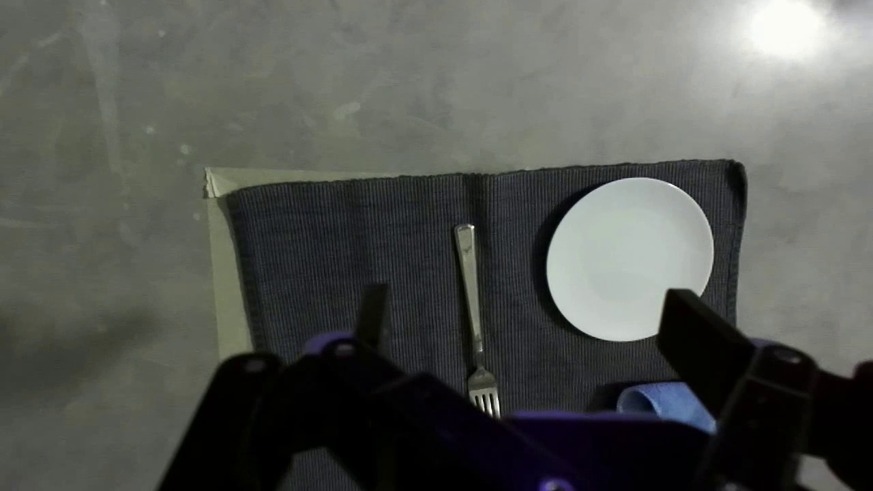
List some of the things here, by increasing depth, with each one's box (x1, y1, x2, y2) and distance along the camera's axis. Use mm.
blue cloth: [617, 382, 716, 434]; 405 mm
dark gray placemat: [228, 161, 746, 490]; 410 mm
white plate: [546, 178, 714, 341]; 417 mm
beige cardboard sheet: [205, 168, 396, 360]; 426 mm
silver fork: [454, 224, 501, 419]; 431 mm

